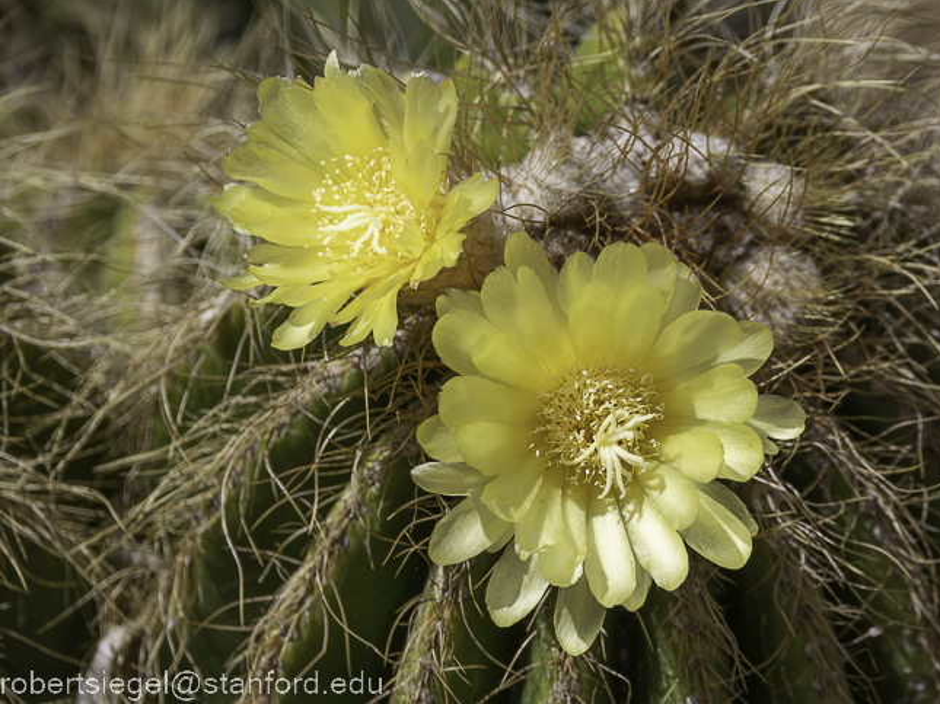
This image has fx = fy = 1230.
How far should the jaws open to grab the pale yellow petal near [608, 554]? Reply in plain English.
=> 0.6cm or so.
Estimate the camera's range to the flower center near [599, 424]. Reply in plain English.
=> Approximately 17.1cm.
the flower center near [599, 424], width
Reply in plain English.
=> Best guess: 1.7cm.
